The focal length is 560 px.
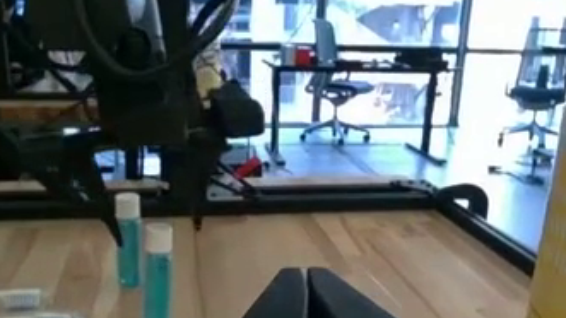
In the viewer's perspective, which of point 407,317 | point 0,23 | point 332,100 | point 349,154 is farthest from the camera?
point 332,100

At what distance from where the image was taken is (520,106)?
475.9 cm

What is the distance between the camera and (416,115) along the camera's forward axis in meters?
4.936

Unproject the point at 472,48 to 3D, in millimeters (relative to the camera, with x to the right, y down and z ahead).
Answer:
(1651, -954, 5037)

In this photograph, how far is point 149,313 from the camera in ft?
1.489

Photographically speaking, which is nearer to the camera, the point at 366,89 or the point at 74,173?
the point at 74,173

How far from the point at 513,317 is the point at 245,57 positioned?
4429 millimetres

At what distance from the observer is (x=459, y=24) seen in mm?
5027

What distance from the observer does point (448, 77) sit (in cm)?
505.0

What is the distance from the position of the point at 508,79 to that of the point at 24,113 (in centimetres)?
450.1

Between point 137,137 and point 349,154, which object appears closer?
point 137,137

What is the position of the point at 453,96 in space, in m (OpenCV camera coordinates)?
(1.508, -0.544, 5.075)

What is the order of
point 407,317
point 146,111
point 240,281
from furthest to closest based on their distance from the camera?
point 240,281 → point 407,317 → point 146,111

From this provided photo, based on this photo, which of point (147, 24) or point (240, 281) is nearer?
point (147, 24)

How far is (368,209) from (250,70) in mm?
4117

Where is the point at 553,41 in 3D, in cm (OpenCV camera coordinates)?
(219.0, -94.3, 470.4)

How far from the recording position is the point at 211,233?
685 mm

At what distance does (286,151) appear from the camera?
4.366 meters

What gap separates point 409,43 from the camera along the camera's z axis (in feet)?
16.374

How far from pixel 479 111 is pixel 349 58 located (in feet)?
4.325

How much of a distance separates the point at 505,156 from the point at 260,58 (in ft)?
6.959

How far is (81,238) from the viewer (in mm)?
650

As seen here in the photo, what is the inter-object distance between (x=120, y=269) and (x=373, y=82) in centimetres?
445.0
